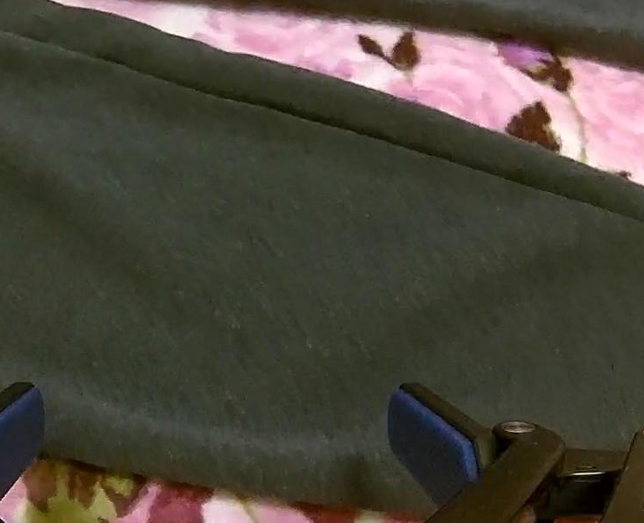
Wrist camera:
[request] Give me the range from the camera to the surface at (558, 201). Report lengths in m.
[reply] Roughly 0.252 metres.
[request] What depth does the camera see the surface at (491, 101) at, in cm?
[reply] Roughly 27.4 centimetres.
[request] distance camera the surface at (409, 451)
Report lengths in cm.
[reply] Roughly 11.8 centimetres.
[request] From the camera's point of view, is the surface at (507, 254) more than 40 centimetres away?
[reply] No.
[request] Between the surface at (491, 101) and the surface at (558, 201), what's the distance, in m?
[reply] Roughly 0.054 metres.
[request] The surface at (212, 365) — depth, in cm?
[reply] Roughly 21.2 centimetres.
